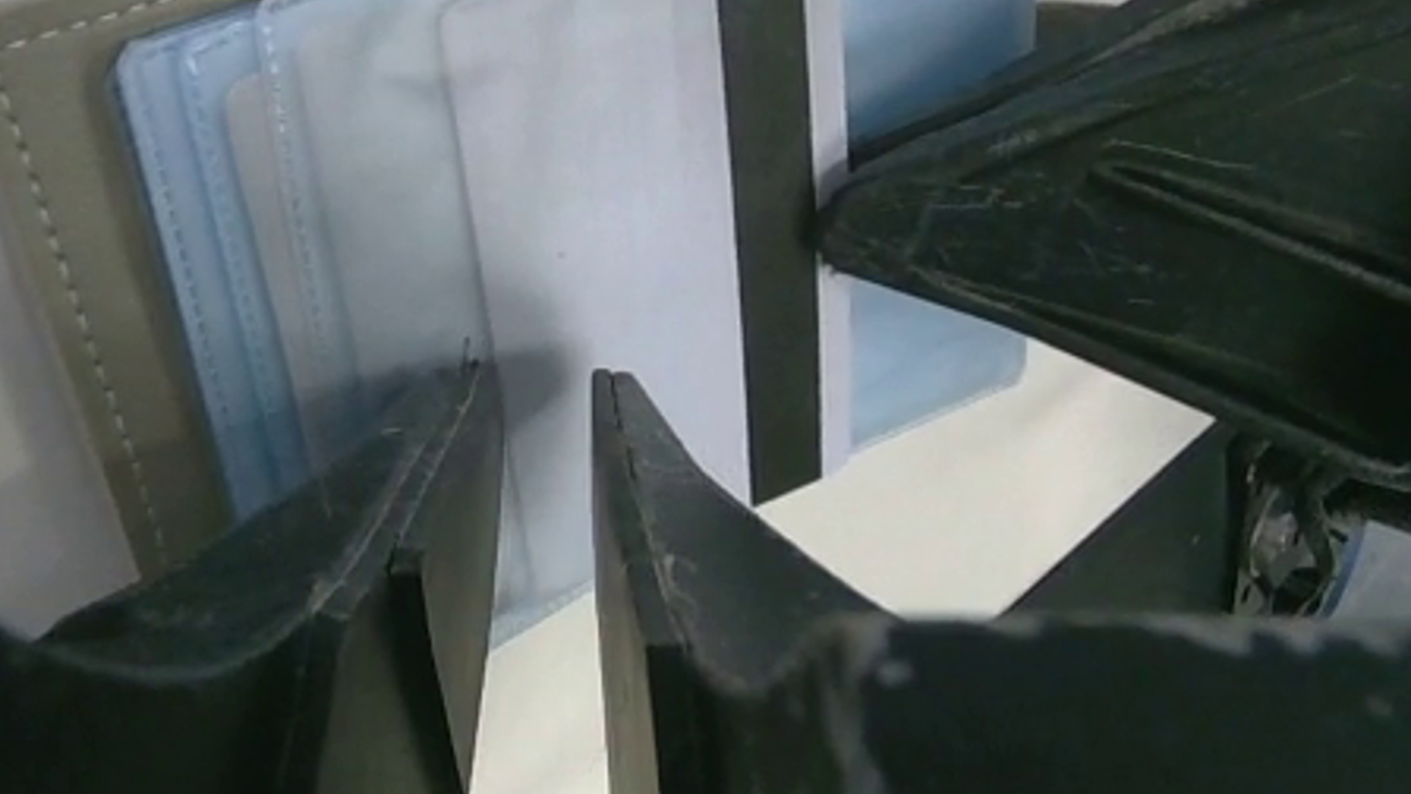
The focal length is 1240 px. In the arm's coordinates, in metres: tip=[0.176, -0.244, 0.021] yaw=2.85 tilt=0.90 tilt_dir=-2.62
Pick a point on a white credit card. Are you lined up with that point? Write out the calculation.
White credit card: at (606, 206)
Where the gripper would land if lowered vertically: (509, 371)
Offset right in the image ~ 0.014 m
Offset up in the image ~ 0.020 m
Image right, in the arm's axes = (cos(yaw), sin(yaw)) = (cos(2.85), sin(2.85)) = (-0.958, 0.287)
Image up, in the arm's axes = (-sin(yaw), cos(yaw)) = (-0.287, -0.958)
Move = offset right * image right + offset up * image up = 0.014 * (-0.958, 0.287) + 0.020 * (-0.287, -0.958) = (-0.019, -0.015) m
New position = tip + move = (0.176, -0.244) + (-0.019, -0.015) = (0.157, -0.259) m
Length of the move = sqrt((-0.019)**2 + (-0.015)**2) = 0.024 m
Lined up (within 0.02 m)? 0.024 >= 0.02, so no
